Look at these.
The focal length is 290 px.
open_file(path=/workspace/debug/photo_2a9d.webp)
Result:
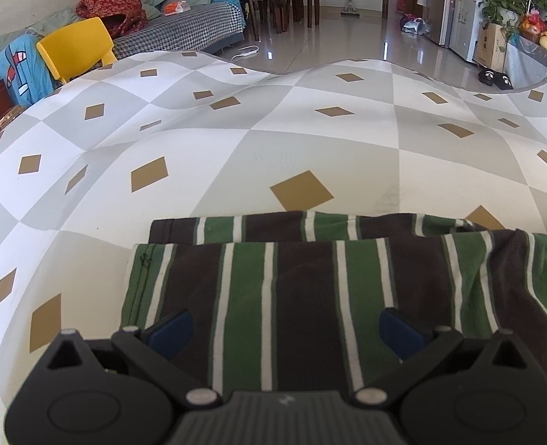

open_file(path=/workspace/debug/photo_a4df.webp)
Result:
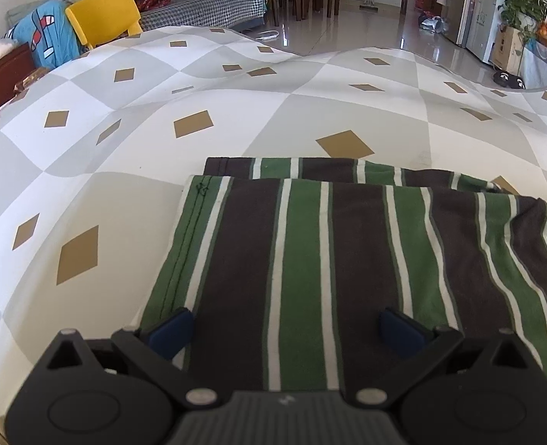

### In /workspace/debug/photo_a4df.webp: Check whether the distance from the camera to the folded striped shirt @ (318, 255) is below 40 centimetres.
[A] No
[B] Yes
[B]

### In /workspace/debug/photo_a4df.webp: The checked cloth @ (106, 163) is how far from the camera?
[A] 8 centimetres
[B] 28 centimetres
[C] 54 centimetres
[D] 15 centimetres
[B]

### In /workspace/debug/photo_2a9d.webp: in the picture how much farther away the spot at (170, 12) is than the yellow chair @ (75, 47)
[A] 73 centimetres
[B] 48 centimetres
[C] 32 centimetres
[A]

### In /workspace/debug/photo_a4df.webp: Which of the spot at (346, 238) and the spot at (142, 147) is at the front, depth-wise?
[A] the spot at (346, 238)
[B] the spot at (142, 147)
[A]

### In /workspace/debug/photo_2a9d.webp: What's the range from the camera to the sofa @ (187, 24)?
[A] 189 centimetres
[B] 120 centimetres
[B]

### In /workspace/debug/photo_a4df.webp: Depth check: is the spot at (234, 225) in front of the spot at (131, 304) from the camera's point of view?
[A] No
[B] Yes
[A]

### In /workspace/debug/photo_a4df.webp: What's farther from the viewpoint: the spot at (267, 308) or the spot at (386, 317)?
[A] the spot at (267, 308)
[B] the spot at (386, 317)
[A]

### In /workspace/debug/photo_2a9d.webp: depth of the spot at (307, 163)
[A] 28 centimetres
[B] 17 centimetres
[A]

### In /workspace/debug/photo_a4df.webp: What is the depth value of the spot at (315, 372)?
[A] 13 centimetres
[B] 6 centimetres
[A]

